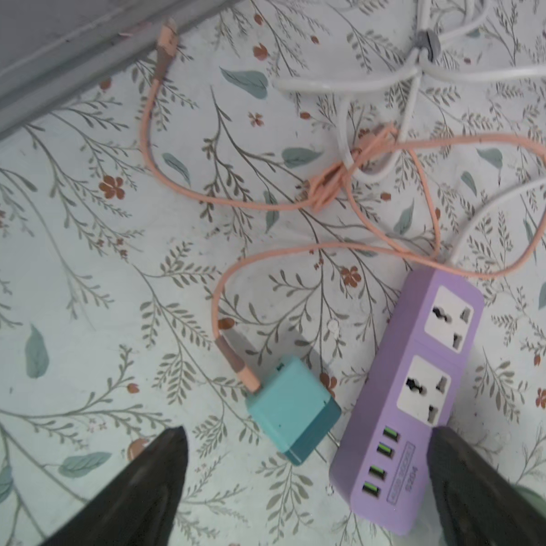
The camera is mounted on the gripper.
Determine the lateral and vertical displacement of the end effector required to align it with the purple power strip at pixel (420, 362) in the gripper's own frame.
right: 0.066 meters / down: 0.047 meters

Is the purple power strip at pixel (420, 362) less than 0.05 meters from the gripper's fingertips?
no

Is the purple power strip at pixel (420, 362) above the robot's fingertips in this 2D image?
yes

